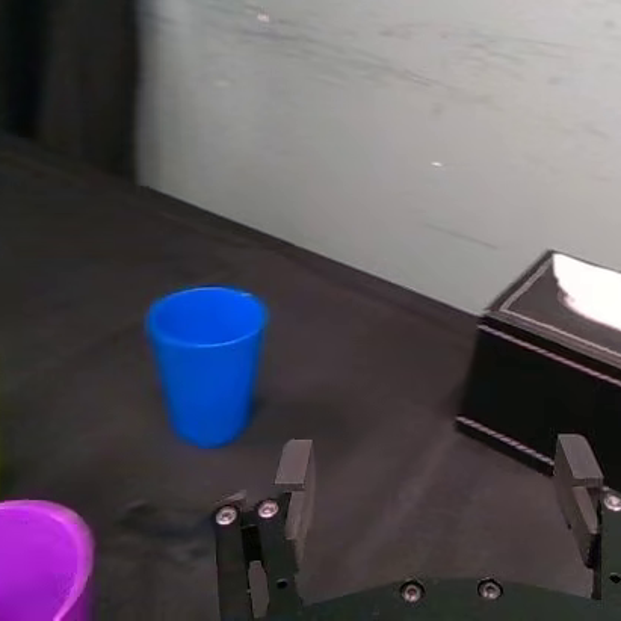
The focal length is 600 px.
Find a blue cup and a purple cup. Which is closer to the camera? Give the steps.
Blue cup: at (204, 330), depth ≈ 37.3 cm
Purple cup: at (14, 561), depth ≈ 22.3 cm
Compare the depths: 22.3 < 37.3
Closer to the camera: purple cup
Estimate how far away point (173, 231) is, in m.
0.609
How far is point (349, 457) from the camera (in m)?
0.369
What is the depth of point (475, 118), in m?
0.745
